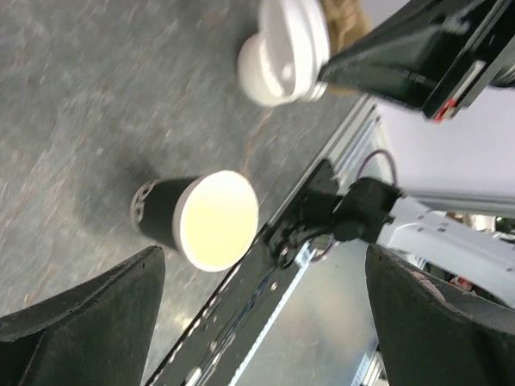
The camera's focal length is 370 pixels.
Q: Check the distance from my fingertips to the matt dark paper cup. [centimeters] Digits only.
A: 16.9
